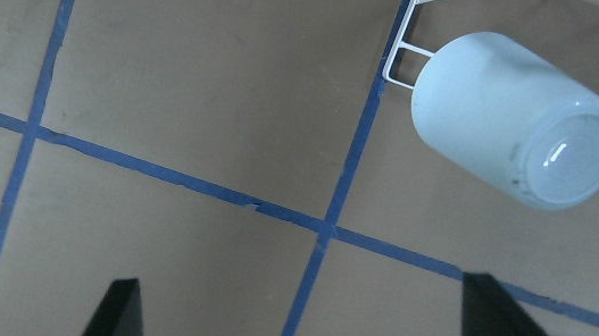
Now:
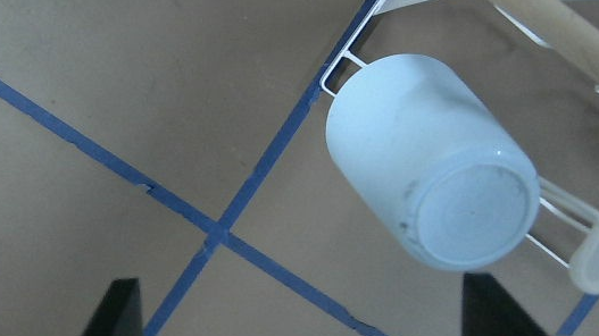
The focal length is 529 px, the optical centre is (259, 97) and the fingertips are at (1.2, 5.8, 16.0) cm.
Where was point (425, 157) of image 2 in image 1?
[519, 122]
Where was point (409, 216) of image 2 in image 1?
[519, 173]
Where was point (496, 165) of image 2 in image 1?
[580, 114]
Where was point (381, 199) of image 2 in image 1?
[489, 165]
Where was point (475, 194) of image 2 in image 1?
[570, 142]
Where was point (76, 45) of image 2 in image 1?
[162, 99]
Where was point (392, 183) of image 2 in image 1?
[496, 150]
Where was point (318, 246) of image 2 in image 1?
[418, 219]
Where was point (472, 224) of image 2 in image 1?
[572, 167]
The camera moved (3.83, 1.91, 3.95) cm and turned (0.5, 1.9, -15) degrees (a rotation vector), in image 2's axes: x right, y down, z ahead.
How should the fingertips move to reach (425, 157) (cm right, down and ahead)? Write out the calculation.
In image 1: (519, 122)
Lens distortion: small
With the camera's turn undone = (519, 122) rotated by (-0.5, -1.9, 15) degrees = (482, 189)
Parallax in x = 482 - 425 = 57 px
Pixels from centre = 482 - 259 = 223 px
Depth = (focal length * move right - pixels from centre * move ahead) / parallax = (529 * 3.83 - 223 * 3.95) / 57 = (2026.07 - 880.85) / 57 = 1145.22 / 57 = 20.1 cm
Right of the camera = (x - centre x) * depth / focal length = (425 - 259) * 20.1 / 529 = 6.3 cm
Down from the camera = (y - centre y) * depth / focal length = (157 - 97) * 20.1 / 529 = 2.3 cm
Offset = (right, down, depth) - fingertips = (6.3, 2.3, 20.1) - (1.2, 5.8, 16.0) = (5.1, -3.5, 4.1) cm
Between the fingers? no
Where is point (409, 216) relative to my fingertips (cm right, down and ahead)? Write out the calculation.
In image 1: (519, 173)
Lens distortion: small
With the camera's turn undone = (519, 173) rotated by (-0.5, -1.9, 15) degrees = (470, 238)
Parallax in x = 470 - 409 = 61 px
Pixels from centre = 470 - 259 = 211 px
Depth = (focal length * move right - pixels from centre * move ahead) / parallax = (529 * 3.83 - 211 * 3.95) / 61 = (2026.07 - 833.45) / 61 = 1192.62 / 61 = 19.6 cm
Right of the camera = (x - centre x) * depth / focal length = (409 - 259) * 19.6 / 529 = 5.6 cm
Down from the camera = (y - centre y) * depth / focal length = (216 - 97) * 19.6 / 529 = 4.4 cm
Offset = (right, down, depth) - fingertips = (5.6, 4.4, 19.6) - (1.2, 5.8, 16.0) = (4.4, -1.4, 3.6) cm
Between the fingers? no
